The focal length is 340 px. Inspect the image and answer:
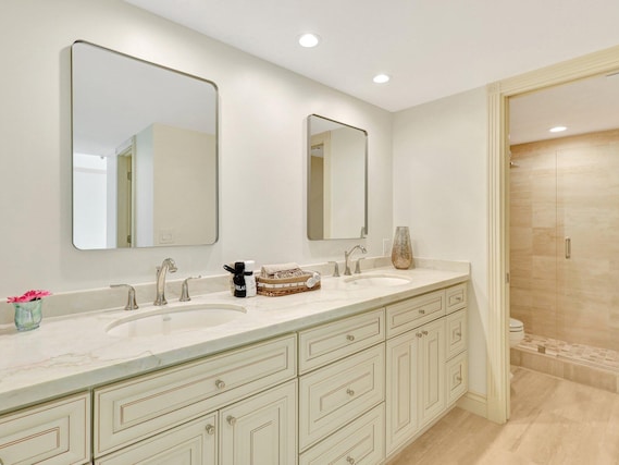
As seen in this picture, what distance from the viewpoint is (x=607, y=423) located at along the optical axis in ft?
7.15

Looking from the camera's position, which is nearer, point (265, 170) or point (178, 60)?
point (178, 60)

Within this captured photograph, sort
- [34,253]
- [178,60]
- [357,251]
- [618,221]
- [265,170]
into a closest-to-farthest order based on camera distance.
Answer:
[34,253] → [178,60] → [265,170] → [357,251] → [618,221]

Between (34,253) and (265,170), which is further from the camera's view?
(265,170)

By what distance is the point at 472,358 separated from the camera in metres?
2.34

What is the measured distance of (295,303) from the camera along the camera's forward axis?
59.2 inches

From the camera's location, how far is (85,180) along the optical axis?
1.34 metres

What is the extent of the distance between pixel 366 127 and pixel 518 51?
1.03 meters

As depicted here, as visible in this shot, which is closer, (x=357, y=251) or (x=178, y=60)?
(x=178, y=60)

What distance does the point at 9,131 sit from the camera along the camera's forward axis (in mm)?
1188

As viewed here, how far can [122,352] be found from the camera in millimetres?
928

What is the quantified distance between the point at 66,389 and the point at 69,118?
1.02 m

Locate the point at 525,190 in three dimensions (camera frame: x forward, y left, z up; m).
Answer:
(3.75, -2.42, 0.47)

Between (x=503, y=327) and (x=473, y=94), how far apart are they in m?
1.59

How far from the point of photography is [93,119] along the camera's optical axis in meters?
1.36

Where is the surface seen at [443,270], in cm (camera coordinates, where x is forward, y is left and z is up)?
(246, -98, -28)

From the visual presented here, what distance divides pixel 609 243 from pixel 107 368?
4.17 m

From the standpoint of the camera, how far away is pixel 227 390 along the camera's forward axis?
1.08 m

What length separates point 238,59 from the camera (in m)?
1.80

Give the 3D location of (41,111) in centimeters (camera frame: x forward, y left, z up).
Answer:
(125, 99, 45)

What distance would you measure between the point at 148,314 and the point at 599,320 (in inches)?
160

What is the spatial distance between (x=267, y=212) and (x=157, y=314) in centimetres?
80

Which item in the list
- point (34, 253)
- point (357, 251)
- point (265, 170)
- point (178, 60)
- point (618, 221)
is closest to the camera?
point (34, 253)
